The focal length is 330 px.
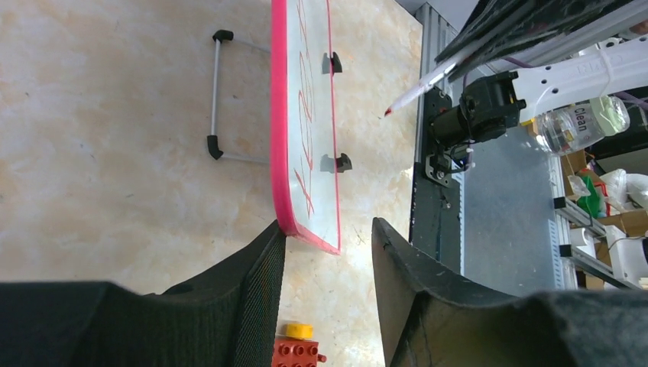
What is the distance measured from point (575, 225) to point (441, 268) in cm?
102.4

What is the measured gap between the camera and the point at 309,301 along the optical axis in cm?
37.2

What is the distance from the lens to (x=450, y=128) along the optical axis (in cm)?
55.4

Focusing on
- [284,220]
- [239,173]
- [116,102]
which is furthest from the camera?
[239,173]

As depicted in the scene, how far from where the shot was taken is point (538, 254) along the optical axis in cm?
72.9

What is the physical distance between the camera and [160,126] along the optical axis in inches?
12.71

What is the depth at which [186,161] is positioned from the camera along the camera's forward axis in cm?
32.9

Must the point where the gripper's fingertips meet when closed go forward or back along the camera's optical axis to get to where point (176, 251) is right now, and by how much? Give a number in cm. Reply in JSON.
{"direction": "forward", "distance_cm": 15.5}

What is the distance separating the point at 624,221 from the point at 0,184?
9.373ft

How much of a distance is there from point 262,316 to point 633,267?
119.1cm

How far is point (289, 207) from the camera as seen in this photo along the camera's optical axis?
0.126m

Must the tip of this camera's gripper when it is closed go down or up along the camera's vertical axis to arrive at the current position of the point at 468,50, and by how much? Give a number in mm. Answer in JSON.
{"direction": "up", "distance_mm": 110}

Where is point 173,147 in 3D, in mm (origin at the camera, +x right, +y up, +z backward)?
(-154, 35, -326)

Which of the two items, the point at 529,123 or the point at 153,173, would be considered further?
the point at 529,123

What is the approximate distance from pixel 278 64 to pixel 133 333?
118 mm

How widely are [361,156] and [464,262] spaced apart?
0.266 m

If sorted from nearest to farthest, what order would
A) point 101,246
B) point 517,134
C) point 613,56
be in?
point 101,246, point 613,56, point 517,134

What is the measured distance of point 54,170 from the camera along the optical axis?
265mm

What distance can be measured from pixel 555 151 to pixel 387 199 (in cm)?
64.3

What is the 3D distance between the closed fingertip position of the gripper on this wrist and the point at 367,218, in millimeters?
314

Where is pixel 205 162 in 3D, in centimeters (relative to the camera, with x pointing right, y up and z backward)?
(-12.9, 2.2, -34.1)

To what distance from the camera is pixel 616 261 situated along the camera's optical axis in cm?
92.1

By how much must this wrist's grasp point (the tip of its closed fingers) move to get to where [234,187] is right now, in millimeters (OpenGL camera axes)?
(-102, 15, -204)

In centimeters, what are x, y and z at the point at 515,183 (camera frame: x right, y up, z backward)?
(42.3, -0.1, -74.6)

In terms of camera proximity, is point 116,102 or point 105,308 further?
point 116,102

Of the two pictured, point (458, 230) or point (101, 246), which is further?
point (458, 230)

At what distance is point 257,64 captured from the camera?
409 millimetres
